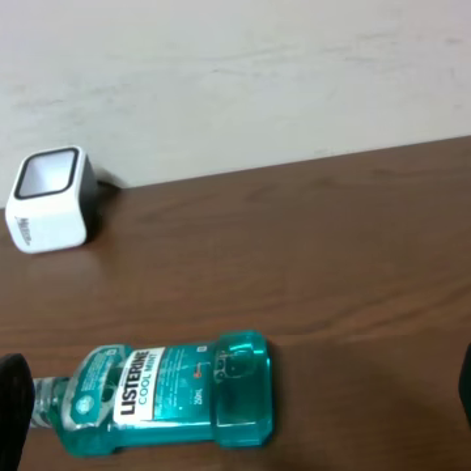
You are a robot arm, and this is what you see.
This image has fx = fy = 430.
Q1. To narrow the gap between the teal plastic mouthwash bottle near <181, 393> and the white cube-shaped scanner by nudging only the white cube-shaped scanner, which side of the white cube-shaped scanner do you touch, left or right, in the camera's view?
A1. left

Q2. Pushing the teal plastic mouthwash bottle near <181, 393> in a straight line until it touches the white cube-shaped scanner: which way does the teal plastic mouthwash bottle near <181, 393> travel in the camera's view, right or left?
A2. left

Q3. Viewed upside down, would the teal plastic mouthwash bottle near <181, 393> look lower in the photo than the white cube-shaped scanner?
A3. no

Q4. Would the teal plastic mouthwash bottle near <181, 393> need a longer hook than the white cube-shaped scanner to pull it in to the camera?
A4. no

